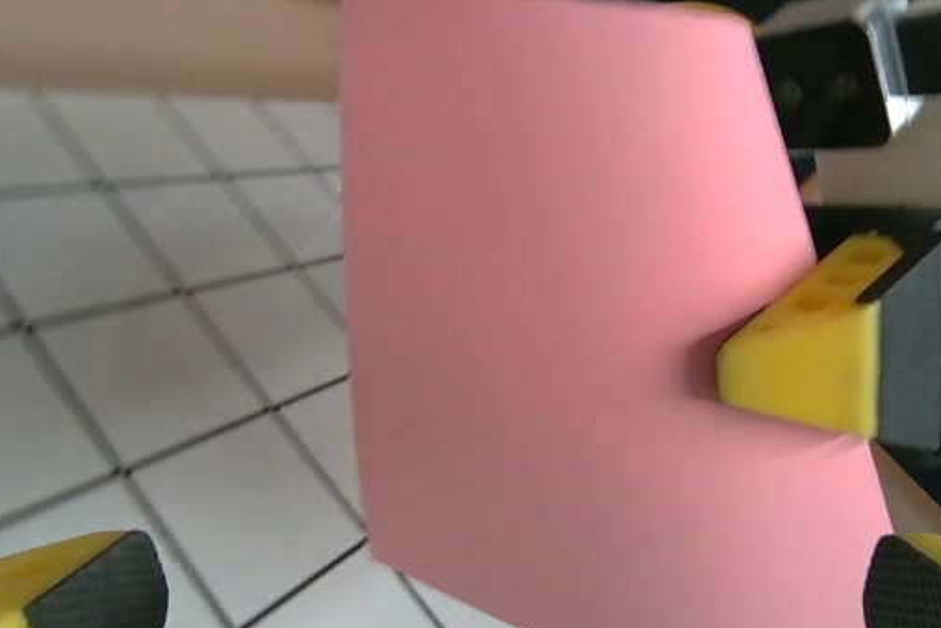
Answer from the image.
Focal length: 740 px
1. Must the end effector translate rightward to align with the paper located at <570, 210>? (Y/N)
Y
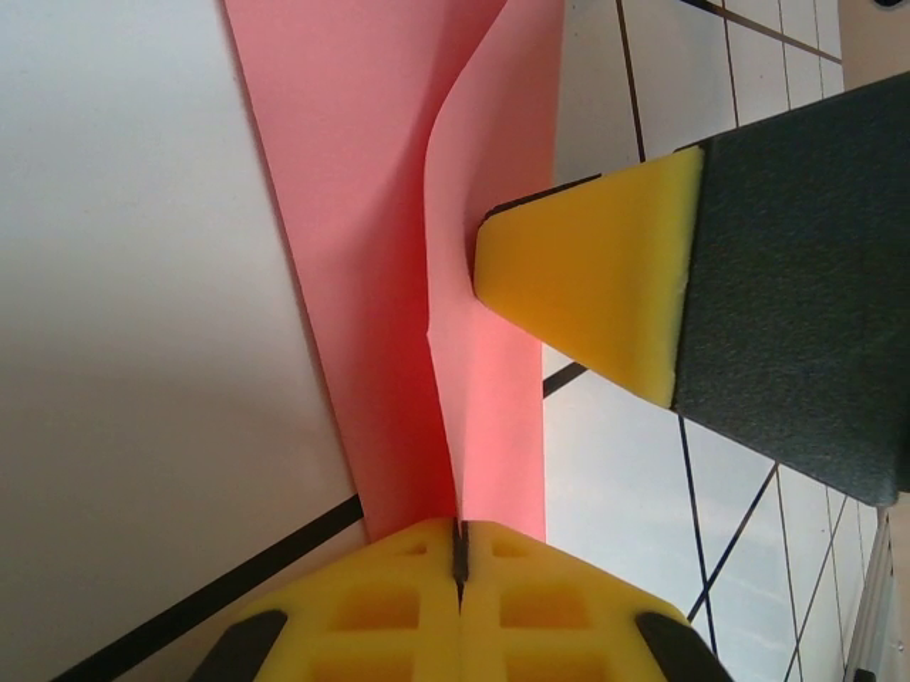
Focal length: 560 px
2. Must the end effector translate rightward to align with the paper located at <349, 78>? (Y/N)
N
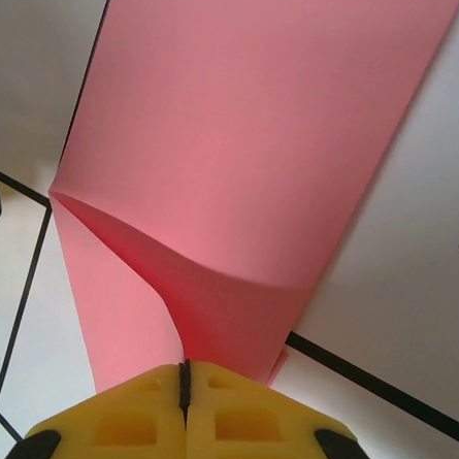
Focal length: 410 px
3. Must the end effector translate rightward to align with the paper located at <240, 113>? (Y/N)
Y
